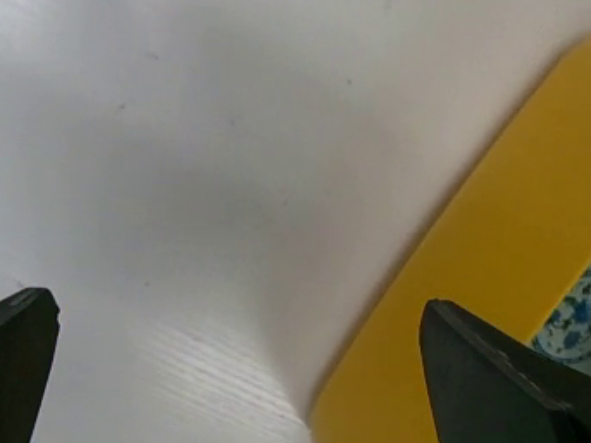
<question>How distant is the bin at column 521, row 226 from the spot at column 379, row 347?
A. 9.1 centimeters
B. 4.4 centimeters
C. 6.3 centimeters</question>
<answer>A. 9.1 centimeters</answer>
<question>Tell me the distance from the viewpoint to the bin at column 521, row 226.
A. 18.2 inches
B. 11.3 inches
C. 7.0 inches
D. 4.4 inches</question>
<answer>B. 11.3 inches</answer>
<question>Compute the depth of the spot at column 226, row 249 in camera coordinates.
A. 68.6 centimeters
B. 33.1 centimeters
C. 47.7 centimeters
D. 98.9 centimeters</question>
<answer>B. 33.1 centimeters</answer>
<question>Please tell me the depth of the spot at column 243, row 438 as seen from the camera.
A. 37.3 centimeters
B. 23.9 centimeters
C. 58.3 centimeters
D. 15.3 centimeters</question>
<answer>A. 37.3 centimeters</answer>
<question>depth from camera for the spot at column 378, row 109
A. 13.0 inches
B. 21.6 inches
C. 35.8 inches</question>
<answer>A. 13.0 inches</answer>
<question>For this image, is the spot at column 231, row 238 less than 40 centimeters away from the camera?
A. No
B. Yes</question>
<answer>B. Yes</answer>
